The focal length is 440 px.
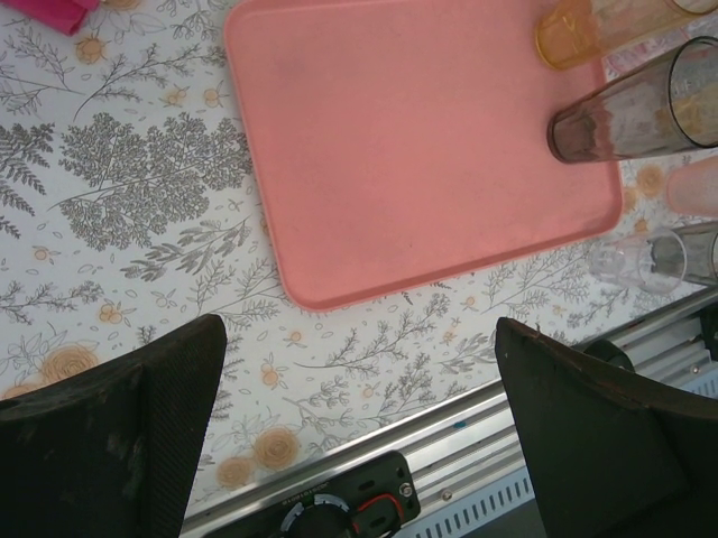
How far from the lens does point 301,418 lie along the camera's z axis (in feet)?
1.31

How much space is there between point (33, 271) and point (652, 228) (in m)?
0.62

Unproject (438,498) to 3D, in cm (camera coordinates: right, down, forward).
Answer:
(8.5, 23.2, 44.4)

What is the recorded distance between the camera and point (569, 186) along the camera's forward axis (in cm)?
46.5

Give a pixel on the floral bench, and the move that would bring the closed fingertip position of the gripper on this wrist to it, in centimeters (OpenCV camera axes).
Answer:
[135,168], offset (-17.8, -10.0, 20.1)

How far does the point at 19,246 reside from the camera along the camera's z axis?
33.1cm

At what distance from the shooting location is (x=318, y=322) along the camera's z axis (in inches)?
15.75

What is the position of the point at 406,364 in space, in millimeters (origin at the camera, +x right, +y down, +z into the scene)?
(50, 92, 427)

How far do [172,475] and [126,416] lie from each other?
3.0 cm

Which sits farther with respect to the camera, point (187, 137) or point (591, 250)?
point (591, 250)

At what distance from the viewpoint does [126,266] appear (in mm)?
353

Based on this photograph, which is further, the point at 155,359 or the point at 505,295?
the point at 505,295

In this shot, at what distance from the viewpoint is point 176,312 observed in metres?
0.36

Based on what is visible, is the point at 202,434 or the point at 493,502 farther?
the point at 493,502

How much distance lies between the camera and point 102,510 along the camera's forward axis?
0.263ft

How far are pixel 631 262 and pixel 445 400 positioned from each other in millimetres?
247

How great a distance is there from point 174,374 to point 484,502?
453 mm

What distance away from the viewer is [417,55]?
409 mm
